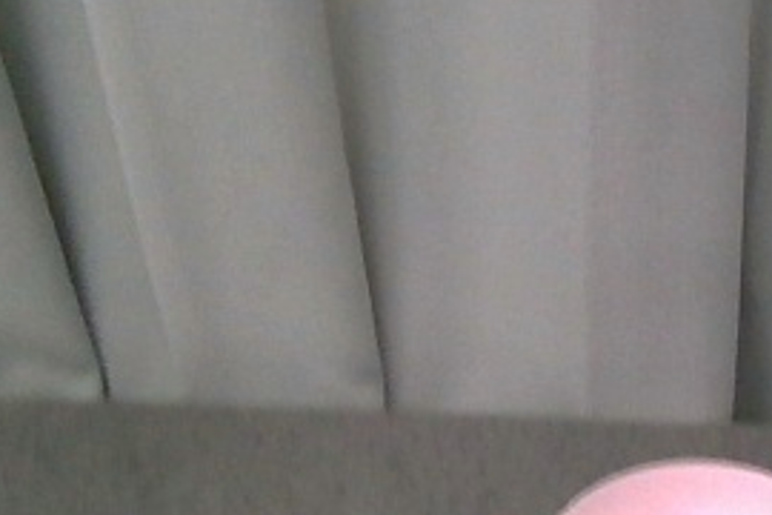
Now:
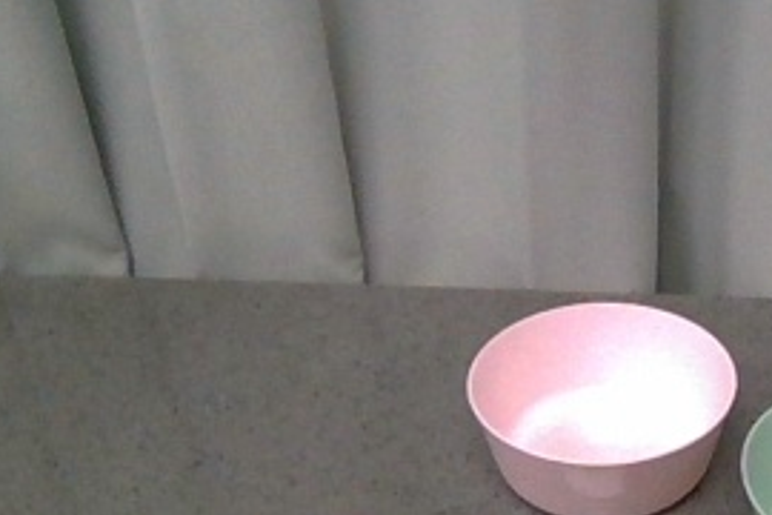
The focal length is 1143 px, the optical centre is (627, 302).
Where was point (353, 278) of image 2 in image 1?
[372, 405]
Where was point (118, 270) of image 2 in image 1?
[90, 392]
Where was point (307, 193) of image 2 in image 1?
[318, 307]
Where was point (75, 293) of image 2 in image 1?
[37, 422]
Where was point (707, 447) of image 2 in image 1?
out of view
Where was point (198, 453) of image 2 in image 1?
out of view
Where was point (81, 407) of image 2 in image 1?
out of view
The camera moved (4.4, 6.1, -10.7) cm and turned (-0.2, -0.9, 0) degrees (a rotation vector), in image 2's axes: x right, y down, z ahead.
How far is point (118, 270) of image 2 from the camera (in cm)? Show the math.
Same point in image 1: (90, 392)
Lens distortion: small
Without the rotation = (90, 392) rotated by (0.2, 0.9, 0) degrees = (112, 387)
Parallax in y = 387 − 270 = 117 px
Pixels from centre = 387 − 302 = 85 px
Depth = (focal length × move down − pixels from centre × move ahead) ÷ parallax = (1143 × 6.1 − 85 × (-10.7)) ÷ 117 = (6972.3 − (-909.5)) ÷ 117 = 7881.8 ÷ 117 = 67.4 cm
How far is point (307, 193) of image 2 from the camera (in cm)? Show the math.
Same point in image 1: (318, 307)
Lens distortion: small
Without the rotation = (318, 307) rotated by (0.2, 0.9, 0) degrees = (337, 303)
Parallax in y = 303 − 193 = 110 px
Pixels from centre = 303 − 302 = 1 px
Depth = (focal length × move down − pixels from centre × move ahead) ÷ parallax = (1143 × 6.1 − 1 × (-10.7)) ÷ 110 = (6972.3 − (-10.7)) ÷ 110 = 6983 ÷ 110 = 63.5 cm
